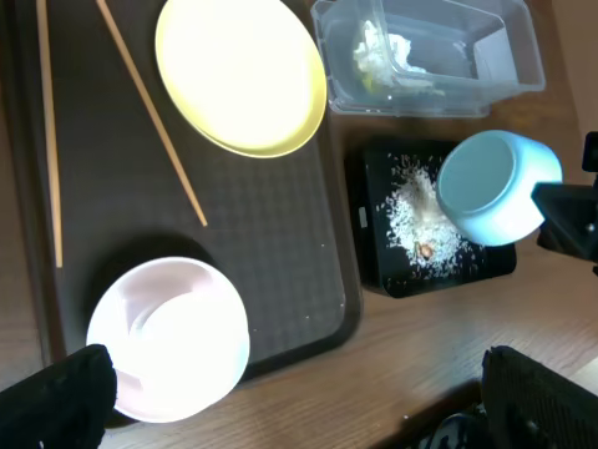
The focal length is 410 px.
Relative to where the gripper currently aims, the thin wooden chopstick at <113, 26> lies 15.9 cm left and 7.4 cm up.
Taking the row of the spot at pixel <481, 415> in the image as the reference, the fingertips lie above it.
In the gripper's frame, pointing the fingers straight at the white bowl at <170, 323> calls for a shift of 10.5 cm left and 14.9 cm down.
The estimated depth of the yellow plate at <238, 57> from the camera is 41.3 cm.
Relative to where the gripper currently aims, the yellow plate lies 5.9 cm left and 4.4 cm up.
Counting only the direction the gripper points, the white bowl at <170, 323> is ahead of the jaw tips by 19.6 cm.
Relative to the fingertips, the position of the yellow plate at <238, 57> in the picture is higher.
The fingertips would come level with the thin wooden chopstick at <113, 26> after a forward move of 32.0 cm.
